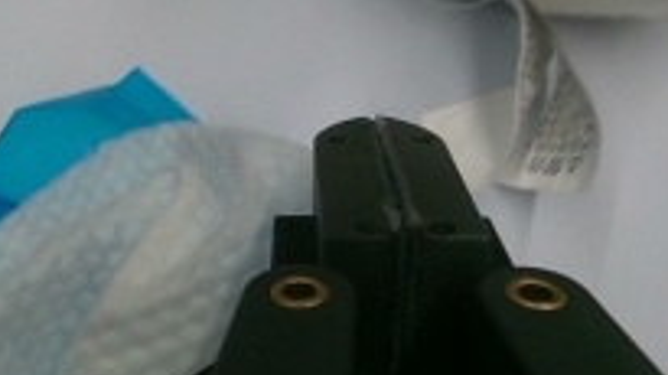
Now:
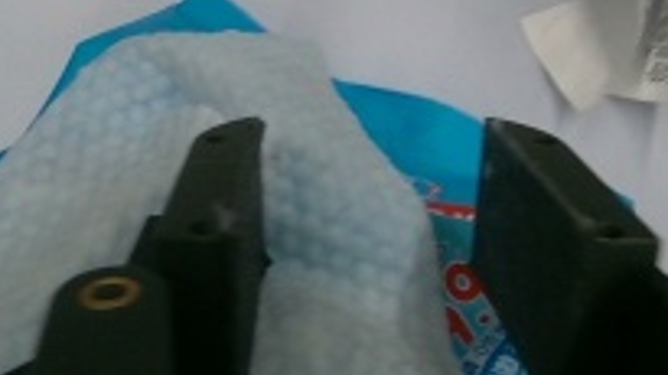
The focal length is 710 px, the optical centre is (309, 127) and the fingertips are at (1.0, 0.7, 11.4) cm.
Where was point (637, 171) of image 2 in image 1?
[516, 249]
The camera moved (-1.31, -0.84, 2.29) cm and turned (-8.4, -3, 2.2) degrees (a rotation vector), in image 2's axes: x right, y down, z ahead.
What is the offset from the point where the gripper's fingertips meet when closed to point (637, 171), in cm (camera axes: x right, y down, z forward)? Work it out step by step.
In image 1: (516, 249)
Lens distortion: small
Without the rotation = (516, 249) rotated by (8.4, 3, -2.2) degrees = (557, 136)
Shift in x = 557 - 637 = -80 px
Pixels from centre = 557 - 309 = 248 px
Depth = (focal length * move right - pixels from centre * move ahead) / shift = (710 * (-1.31) - 248 * 2.29) / (-80) = (-930.1 - 567.92) / (-80) = -1498.02 / (-80) = 18.7 cm
Right of the camera = (x - centre x) * depth / focal length = (637 - 309) * 18.7 / 710 = 8.6 cm
Down from the camera = (y - centre y) * depth / focal length = (171 - 127) * 18.7 / 710 = 1.2 cm
Offset = (right, down, depth) - fingertips = (8.6, 1.2, 18.7) - (1.0, 0.7, 11.4) = (7.6, 0.5, 7.3) cm
Is that point where the fingertips would close? no
